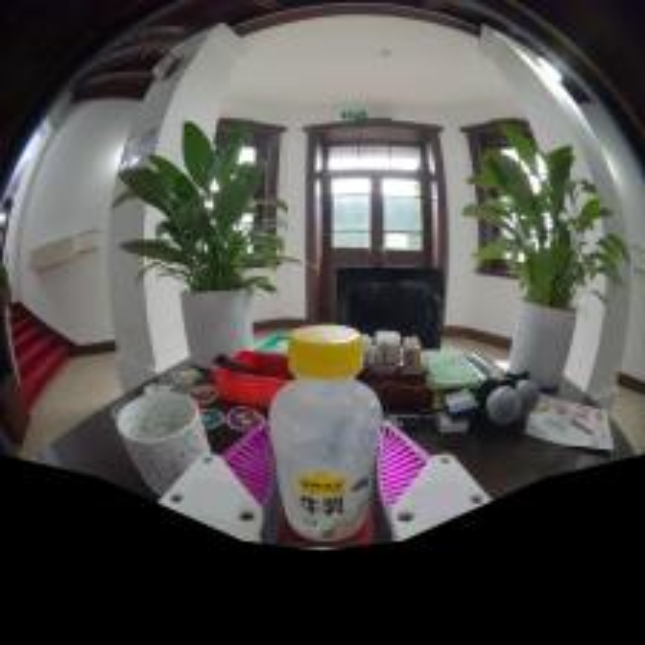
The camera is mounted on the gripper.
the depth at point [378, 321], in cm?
87.4 cm
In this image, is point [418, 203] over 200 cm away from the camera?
Yes
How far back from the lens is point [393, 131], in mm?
2649 mm
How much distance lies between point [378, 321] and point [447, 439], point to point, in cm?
62.6 cm
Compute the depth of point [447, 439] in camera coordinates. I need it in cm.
26.9 cm
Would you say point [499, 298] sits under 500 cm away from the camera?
Yes
